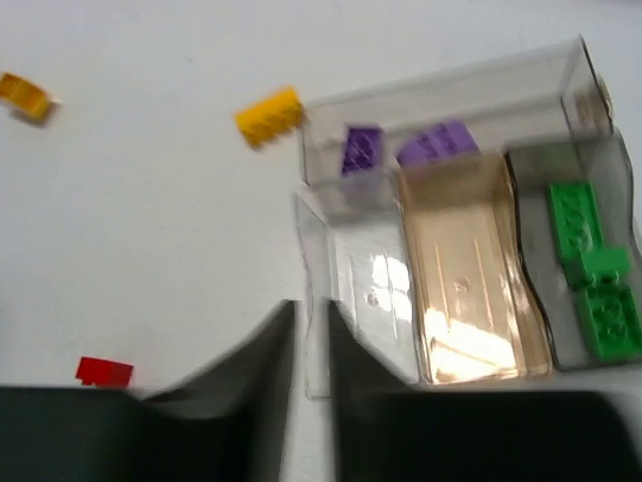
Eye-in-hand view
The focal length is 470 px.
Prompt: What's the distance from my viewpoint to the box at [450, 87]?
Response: 0.438 metres

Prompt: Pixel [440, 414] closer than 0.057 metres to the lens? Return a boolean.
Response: True

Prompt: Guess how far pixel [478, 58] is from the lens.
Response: 0.440 metres

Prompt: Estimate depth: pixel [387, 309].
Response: 0.380 metres

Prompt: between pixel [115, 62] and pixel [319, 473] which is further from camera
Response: Pixel [115, 62]

